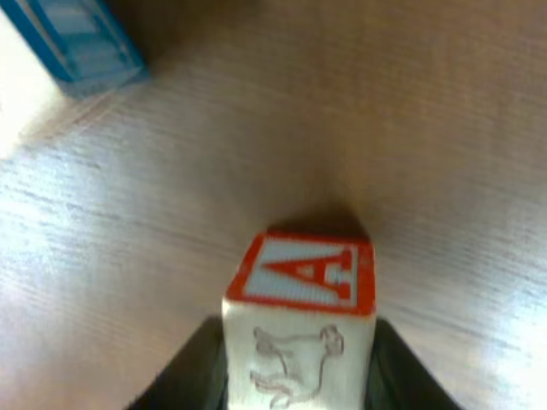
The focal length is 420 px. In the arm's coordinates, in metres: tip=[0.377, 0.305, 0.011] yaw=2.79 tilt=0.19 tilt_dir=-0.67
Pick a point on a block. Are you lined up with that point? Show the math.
Block: at (300, 301)
Spot straight below the gripper: (293, 339)
Error right in the picture: about 0.003 m
Error up in the picture: about 0.017 m
Picture right, in the arm's axes = (cos(yaw), sin(yaw)) = (cos(2.79), sin(2.79)) = (-0.939, 0.344)
Picture up, in the arm's axes = (-sin(yaw), cos(yaw)) = (-0.344, -0.939)
Move = error right * picture right + error up * picture up = 0.003 * (-0.939, 0.344) + 0.017 * (-0.344, -0.939) = (-0.009, -0.015) m
Goal = tip + move = (0.377, 0.305) + (-0.009, -0.015) = (0.368, 0.290) m
Distance to move = sqrt((-0.009)^2 + (-0.015)^2) = 0.017 m
Lined up (within 0.02 m)? 0.017 < 0.02, so yes
